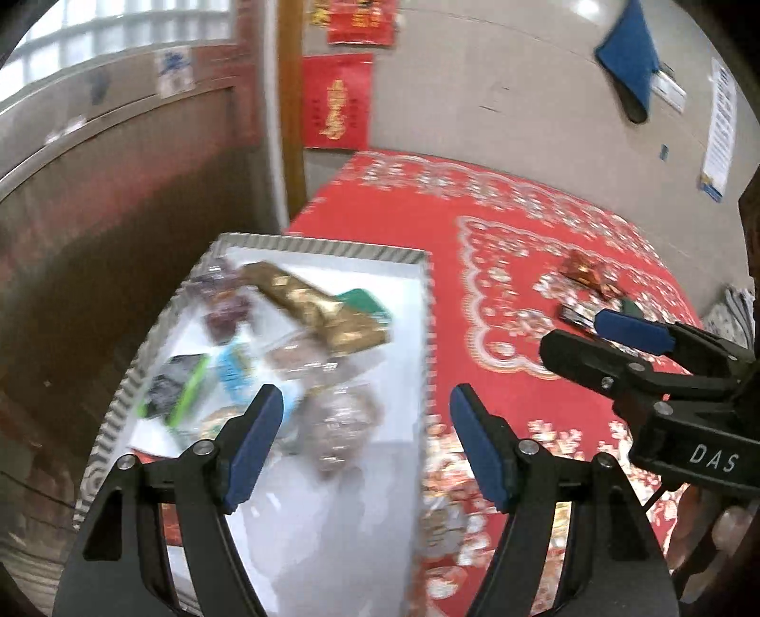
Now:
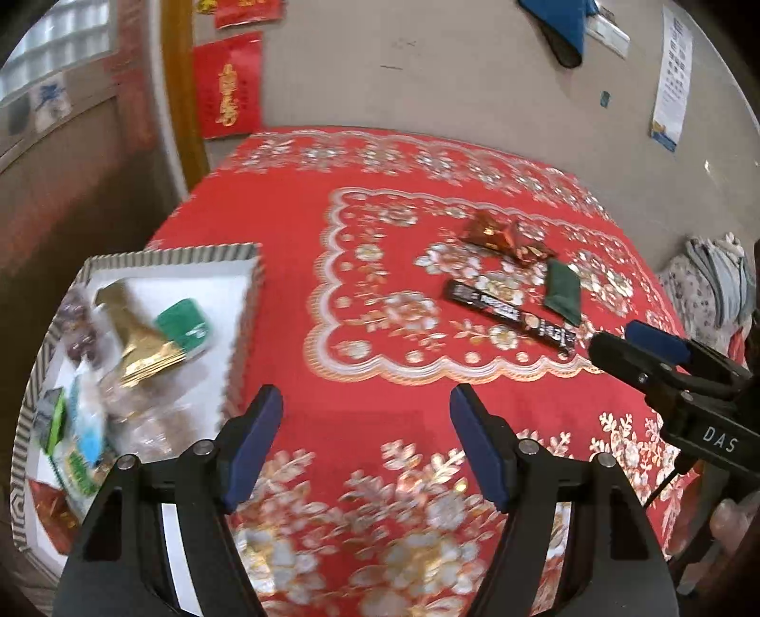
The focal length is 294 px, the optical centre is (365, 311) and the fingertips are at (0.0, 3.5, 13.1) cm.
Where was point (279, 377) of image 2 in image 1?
[449, 365]
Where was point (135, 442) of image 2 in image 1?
[329, 412]
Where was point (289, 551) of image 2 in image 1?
[462, 514]
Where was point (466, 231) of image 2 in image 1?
[564, 267]
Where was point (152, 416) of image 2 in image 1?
[343, 389]
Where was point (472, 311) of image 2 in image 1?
[577, 330]
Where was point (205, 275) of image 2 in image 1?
[368, 271]
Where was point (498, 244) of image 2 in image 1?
[589, 280]
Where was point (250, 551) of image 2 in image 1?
[426, 518]
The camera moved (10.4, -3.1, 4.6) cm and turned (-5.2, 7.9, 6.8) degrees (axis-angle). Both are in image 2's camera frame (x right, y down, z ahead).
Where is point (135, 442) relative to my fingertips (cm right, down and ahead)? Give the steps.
Same point in image 1: (329, 412)
Lens distortion: too large to triangulate
Depth ≈ 12.9 cm
Right of the camera ≈ -14.6 cm
Down from the camera ≈ 8.3 cm
Offset = (right, down, depth) - fingertips = (-14.6, 8.3, 12.9) - (0.0, 3.5, 13.1) = (-14.6, 4.8, -0.2) cm
Is that point where the fingertips would close? no
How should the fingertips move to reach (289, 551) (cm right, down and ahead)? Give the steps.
Same point in image 1: (462, 514)
Lens distortion: too large to triangulate
Depth ≈ 13.0 cm
Right of the camera ≈ -4.6 cm
Down from the camera ≈ 14.6 cm
Offset = (right, down, depth) - fingertips = (-4.6, 14.6, 13.0) - (0.0, 3.5, 13.1) = (-4.6, 11.1, -0.1) cm
Is that point where the fingertips would close? no
